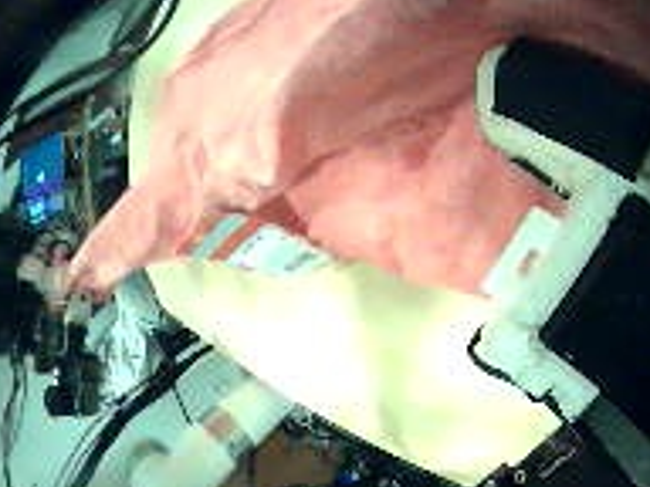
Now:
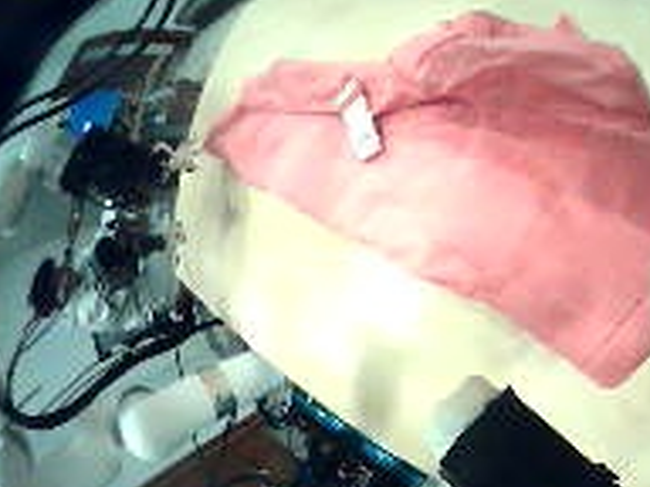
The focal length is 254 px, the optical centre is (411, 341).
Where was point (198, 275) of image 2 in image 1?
[177, 300]
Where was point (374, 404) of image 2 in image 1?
[412, 433]
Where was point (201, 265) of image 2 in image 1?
[176, 288]
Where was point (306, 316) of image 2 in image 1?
[304, 339]
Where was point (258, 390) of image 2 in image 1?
[274, 420]
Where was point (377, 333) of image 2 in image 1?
[404, 357]
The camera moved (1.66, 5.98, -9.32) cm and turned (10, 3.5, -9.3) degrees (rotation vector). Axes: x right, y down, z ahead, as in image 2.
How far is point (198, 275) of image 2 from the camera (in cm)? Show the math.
Same point in image 1: (177, 300)
Lens distortion: too large to triangulate
Depth ~ 47.2 cm
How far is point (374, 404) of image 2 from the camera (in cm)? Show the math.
Same point in image 1: (412, 433)
Lens distortion: small
With the camera's turn undone = (412, 433) rotated by (-10, -3.5, 9.3) degrees = (376, 485)
Parallax in y = 485 - 404 = 81 px
Pixels from centre = 485 - 341 = 144 px
Depth = (focal length * move down - pixels from centre * move ahead) / parallax = (254 * 5.98 - 144 * (-9.32)) / 81 = (1518.92 - (-1342.08)) / 81 = 2861 / 81 = 35.3 cm
